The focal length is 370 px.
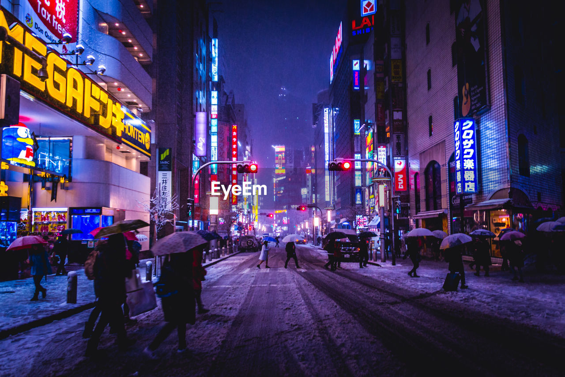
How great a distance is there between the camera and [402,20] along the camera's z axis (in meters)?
36.7

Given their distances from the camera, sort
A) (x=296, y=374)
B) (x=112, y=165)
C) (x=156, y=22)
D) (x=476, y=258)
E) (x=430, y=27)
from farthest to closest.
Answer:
(x=156, y=22)
(x=430, y=27)
(x=112, y=165)
(x=476, y=258)
(x=296, y=374)

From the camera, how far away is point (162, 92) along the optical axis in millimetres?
41750

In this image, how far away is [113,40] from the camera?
24.2 meters

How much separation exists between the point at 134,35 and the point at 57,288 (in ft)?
74.8

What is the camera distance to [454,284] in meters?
11.2

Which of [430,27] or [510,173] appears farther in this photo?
[430,27]

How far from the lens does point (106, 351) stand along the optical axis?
19.6 feet

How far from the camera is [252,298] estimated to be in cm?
1084

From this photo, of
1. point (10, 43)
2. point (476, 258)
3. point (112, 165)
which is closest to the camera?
point (10, 43)

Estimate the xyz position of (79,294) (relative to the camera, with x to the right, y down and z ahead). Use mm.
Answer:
(-6634, 3465, 12000)

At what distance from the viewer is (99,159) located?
75.3 feet

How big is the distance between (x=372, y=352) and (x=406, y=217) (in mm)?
31439

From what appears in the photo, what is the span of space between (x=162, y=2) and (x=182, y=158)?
18006mm

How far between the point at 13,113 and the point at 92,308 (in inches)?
282

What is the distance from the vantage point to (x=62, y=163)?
21844 millimetres

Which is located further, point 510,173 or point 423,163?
point 423,163

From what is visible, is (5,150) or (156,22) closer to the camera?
(5,150)

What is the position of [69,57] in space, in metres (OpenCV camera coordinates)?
(-11.84, -7.29, 20.39)

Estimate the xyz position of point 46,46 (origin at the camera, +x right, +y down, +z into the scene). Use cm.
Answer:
(-1015, -608, 1575)

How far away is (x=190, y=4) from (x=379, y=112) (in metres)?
29.9

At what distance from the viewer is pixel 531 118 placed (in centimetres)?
2225

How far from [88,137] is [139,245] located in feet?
31.4
